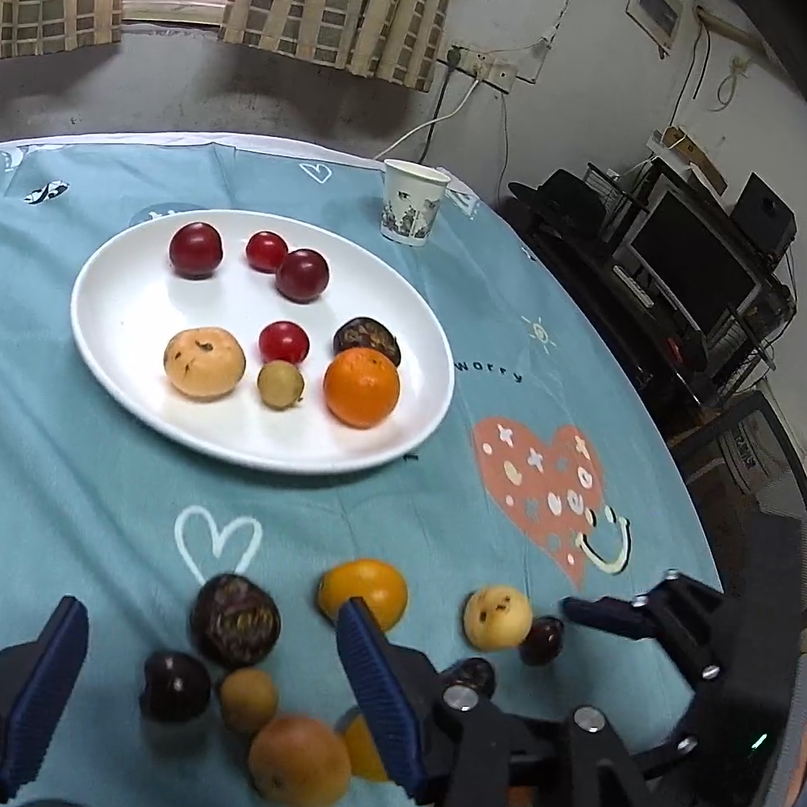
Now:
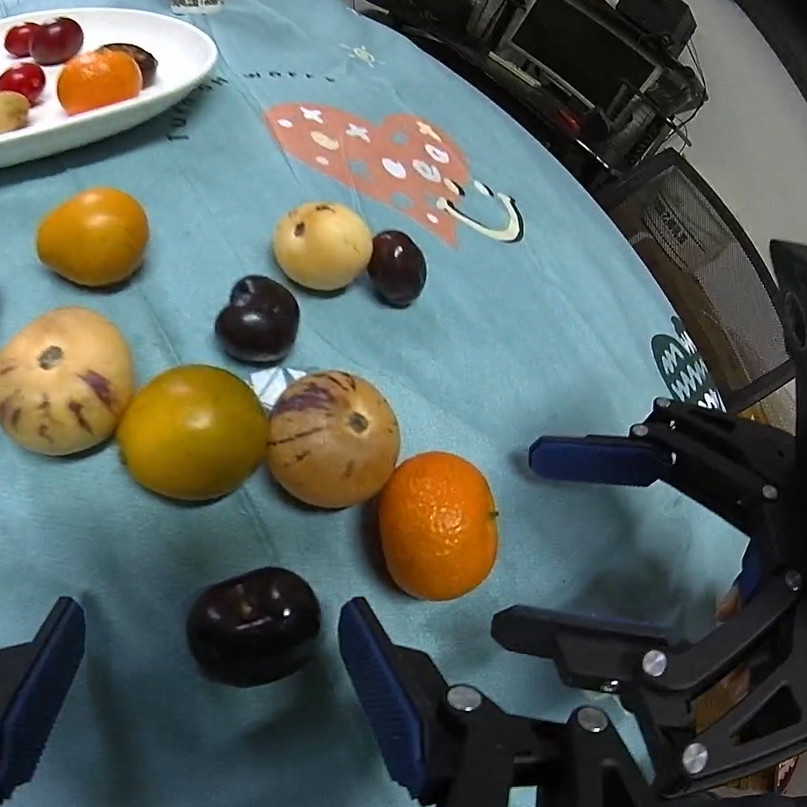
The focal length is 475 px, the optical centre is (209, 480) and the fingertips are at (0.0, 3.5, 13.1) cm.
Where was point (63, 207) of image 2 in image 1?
[346, 565]
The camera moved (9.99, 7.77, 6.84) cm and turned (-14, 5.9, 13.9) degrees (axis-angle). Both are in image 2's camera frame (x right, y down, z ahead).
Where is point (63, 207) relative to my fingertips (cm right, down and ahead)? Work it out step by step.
Match in image 1: (346, 565)
Lens distortion: too large to triangulate
Depth by eye: about 14.4 cm
Right of the camera: about -5.3 cm
Down from the camera: about -9.8 cm
Offset = (right, down, depth) - fingertips = (-5.3, -9.8, 14.4) - (0.0, 3.5, 13.1) = (-5.3, -13.3, 1.3) cm
If I closed now, would that point be between the fingertips? no
